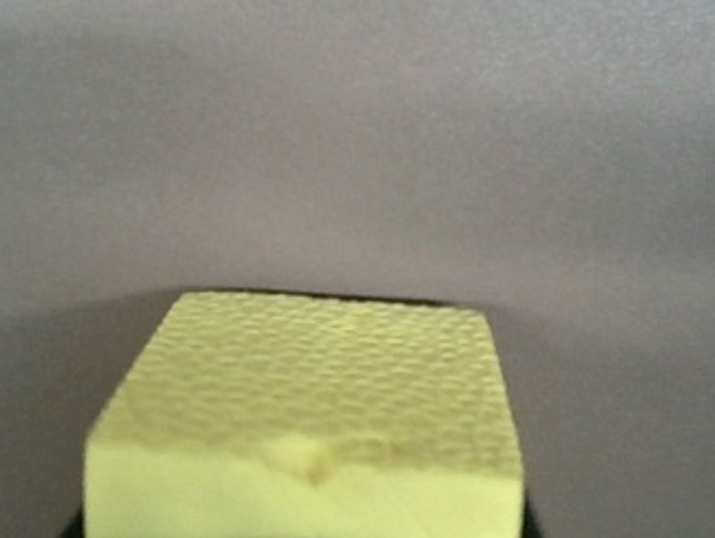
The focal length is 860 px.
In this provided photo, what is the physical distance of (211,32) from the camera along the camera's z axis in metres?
0.157

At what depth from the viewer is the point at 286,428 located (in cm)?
12.4

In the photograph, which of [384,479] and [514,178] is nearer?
[384,479]

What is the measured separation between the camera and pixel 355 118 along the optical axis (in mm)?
163

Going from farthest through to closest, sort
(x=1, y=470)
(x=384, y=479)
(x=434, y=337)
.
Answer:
1. (x=1, y=470)
2. (x=434, y=337)
3. (x=384, y=479)

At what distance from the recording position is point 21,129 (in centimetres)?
16.0

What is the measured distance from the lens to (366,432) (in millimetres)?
124

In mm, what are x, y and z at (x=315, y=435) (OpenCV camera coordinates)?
(-6, 23, 122)

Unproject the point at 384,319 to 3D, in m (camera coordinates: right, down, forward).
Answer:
(0.005, 0.009, 0.163)

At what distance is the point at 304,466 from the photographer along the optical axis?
0.119 metres

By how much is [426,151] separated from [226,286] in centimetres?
4.7

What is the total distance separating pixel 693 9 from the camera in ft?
0.531

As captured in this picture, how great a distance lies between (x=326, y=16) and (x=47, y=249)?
70 millimetres

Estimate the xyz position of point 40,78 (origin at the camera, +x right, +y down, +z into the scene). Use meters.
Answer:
(-0.059, -0.035, 0.157)

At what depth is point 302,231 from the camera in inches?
6.64

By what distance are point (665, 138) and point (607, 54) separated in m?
0.021

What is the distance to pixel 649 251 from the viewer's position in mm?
174

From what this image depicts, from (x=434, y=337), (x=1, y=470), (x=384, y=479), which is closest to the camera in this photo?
(x=384, y=479)

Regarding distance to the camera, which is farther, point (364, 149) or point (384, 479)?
point (364, 149)

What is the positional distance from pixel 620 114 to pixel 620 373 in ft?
0.179

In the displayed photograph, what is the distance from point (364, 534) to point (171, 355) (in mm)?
44

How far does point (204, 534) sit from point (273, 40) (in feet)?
0.288

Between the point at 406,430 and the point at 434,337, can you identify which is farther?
the point at 434,337
